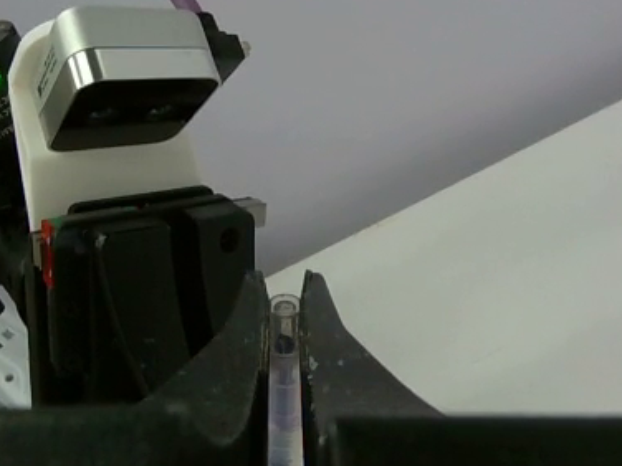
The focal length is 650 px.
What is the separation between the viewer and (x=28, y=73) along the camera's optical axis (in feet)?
0.570

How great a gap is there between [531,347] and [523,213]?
17.5 cm

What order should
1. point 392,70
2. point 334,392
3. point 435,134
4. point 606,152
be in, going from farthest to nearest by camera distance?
point 435,134 → point 392,70 → point 606,152 → point 334,392

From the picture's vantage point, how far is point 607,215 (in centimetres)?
59.1

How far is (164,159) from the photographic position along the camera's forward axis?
206mm

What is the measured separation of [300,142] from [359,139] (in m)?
0.070

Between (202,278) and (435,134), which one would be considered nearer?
(202,278)

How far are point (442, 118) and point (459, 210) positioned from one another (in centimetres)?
12.9

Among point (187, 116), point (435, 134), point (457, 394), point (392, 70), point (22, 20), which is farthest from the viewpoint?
point (435, 134)

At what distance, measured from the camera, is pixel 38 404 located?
0.662 ft

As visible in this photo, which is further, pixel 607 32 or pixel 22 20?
pixel 607 32

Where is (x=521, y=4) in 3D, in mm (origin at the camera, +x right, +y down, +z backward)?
(235, -255, -711)

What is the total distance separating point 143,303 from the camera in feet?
0.594

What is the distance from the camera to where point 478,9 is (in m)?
0.701

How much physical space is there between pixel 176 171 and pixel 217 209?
21mm

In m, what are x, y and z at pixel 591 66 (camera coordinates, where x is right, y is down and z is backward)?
(0.336, -0.200, -0.770)

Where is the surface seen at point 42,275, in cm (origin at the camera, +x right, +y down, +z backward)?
(-7.8, 1.2, -18.5)

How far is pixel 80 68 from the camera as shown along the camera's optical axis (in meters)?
0.152

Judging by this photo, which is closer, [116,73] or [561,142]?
[116,73]

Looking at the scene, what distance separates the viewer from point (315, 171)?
29.26 inches

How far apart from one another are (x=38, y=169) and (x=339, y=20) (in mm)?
540

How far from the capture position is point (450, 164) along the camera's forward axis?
784 millimetres

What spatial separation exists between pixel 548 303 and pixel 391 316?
0.450 ft
